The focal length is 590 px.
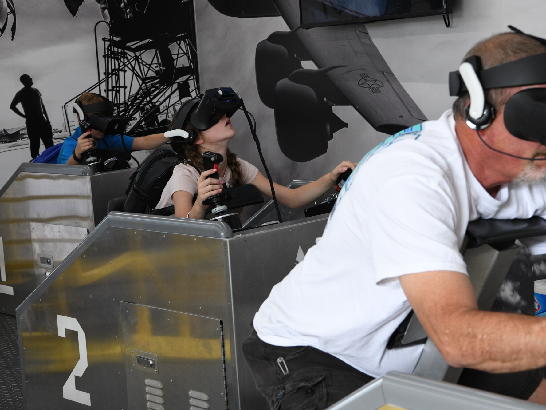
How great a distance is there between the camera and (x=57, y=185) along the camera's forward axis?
3.39 m

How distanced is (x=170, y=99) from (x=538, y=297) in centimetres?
399

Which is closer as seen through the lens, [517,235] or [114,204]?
[517,235]

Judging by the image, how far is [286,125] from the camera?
170 inches

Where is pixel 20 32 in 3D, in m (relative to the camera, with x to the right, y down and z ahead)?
(-2.10, -1.43, 4.91)

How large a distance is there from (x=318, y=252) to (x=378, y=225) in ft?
0.74

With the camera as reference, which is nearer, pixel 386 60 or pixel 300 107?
pixel 386 60

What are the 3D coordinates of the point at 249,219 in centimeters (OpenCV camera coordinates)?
(-12, 7, 299)

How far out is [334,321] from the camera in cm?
115

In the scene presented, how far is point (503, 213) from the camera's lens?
1134 mm

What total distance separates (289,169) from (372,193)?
3.38 m

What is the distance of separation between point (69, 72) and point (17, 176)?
5.91ft

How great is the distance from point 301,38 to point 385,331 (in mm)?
3228

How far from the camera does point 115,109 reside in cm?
530

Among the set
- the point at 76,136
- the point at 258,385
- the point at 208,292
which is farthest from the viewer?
the point at 76,136

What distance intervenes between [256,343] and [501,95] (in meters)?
0.75

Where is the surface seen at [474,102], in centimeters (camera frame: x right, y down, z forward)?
(33, -17, 98)

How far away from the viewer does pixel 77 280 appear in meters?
2.28

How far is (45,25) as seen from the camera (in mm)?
4997

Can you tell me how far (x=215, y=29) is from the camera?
198 inches

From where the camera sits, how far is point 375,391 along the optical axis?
927 millimetres

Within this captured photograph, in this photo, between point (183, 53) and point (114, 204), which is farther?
point (183, 53)

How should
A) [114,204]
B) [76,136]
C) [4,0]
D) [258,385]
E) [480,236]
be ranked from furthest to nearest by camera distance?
[4,0] → [76,136] → [114,204] → [258,385] → [480,236]
